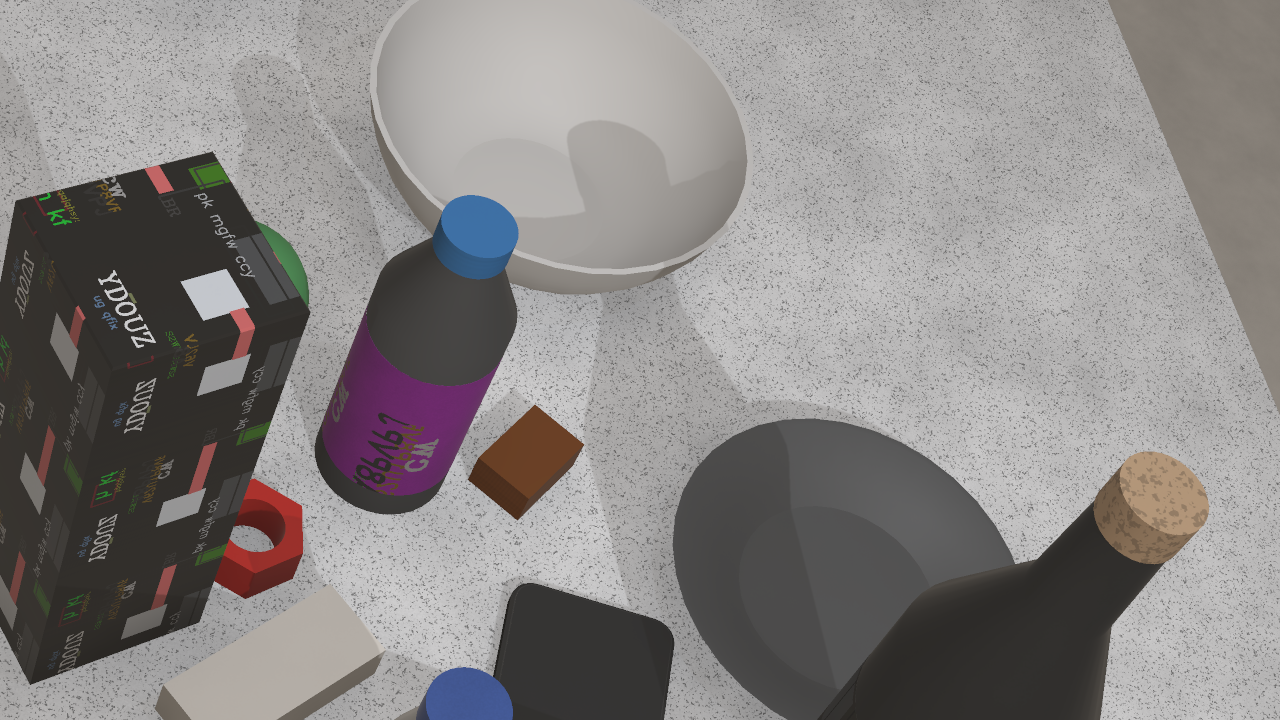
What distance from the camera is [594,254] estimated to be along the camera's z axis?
1.098m

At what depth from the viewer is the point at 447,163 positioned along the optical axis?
1.102 m

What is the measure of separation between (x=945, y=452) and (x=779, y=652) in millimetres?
156

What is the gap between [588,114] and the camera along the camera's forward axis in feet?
3.734

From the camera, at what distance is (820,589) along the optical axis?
102.7 centimetres

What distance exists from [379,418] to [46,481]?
162mm

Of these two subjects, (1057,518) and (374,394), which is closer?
(374,394)

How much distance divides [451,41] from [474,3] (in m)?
0.021

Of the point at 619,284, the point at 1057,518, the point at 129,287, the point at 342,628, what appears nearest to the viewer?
the point at 129,287

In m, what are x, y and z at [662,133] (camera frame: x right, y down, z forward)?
(0.011, -0.109, 1.128)

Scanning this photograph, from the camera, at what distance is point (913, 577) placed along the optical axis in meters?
1.048

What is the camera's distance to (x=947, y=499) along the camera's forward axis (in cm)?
106.3

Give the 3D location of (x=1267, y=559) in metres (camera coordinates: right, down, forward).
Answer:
(0.301, 0.096, 1.130)

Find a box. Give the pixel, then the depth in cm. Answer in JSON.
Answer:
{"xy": [131, 404], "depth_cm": 75.4}

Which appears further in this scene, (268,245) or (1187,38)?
(1187,38)

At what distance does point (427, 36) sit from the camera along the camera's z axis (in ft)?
3.589

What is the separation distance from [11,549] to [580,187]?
365 millimetres

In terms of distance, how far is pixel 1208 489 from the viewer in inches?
45.08
